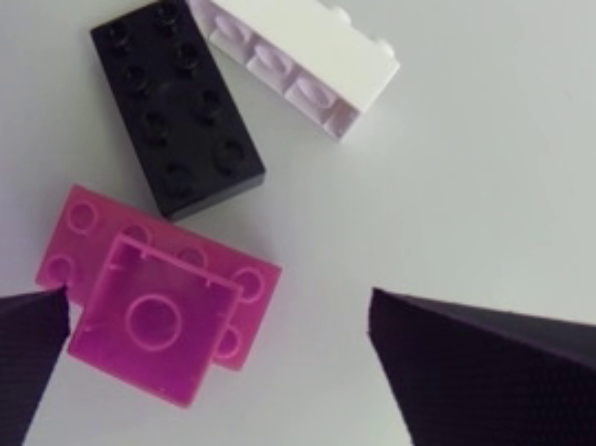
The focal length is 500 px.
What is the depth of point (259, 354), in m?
0.146
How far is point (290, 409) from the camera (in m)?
0.143
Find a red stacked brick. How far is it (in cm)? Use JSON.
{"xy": [157, 292], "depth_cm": 11.2}
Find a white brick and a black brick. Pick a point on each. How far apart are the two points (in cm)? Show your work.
White brick: pixel (290, 36), depth ≈ 13.3 cm
Black brick: pixel (179, 104), depth ≈ 14.2 cm
Gap in the image plane ≈ 3.5 cm
Depth gap = 14.2 − 13.3 = 0.9 cm
Straight-line distance = √(gap in the image plane² + depth gap²) = √(3.5² + 0.9²) = 3.6 cm
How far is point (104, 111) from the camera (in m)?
0.163
